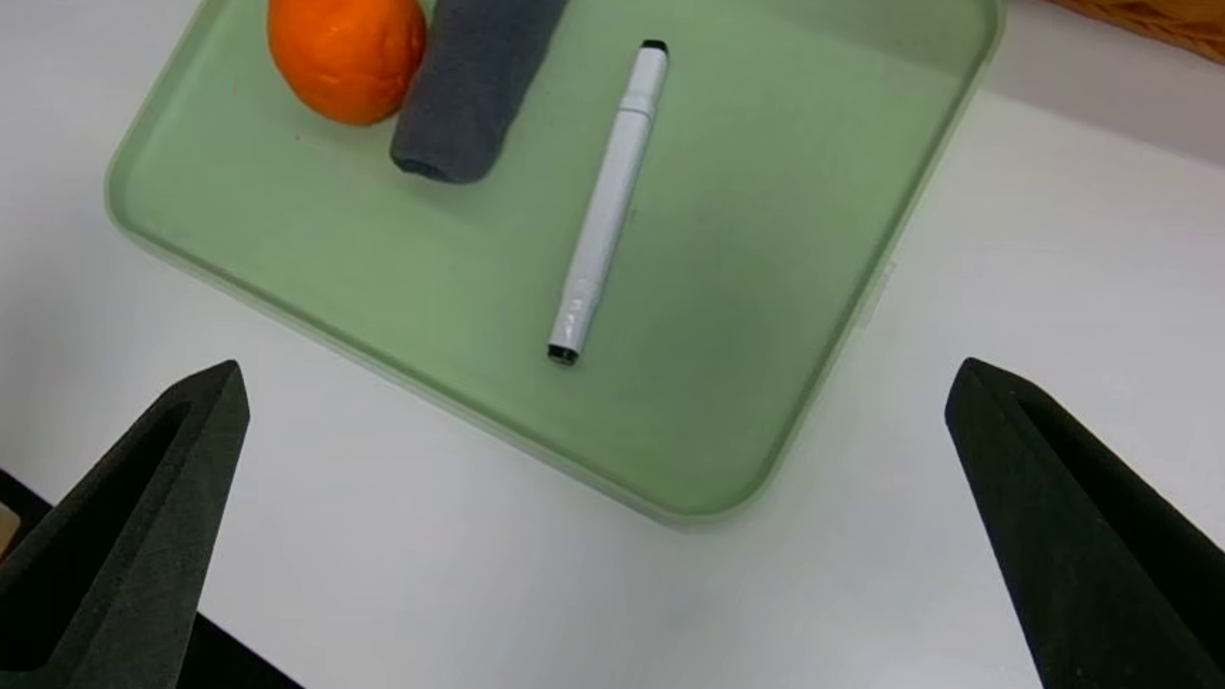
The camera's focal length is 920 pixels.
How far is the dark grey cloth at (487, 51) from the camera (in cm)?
41.6
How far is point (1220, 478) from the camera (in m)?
0.33
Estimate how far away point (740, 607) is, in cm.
36.9
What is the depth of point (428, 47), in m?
0.41
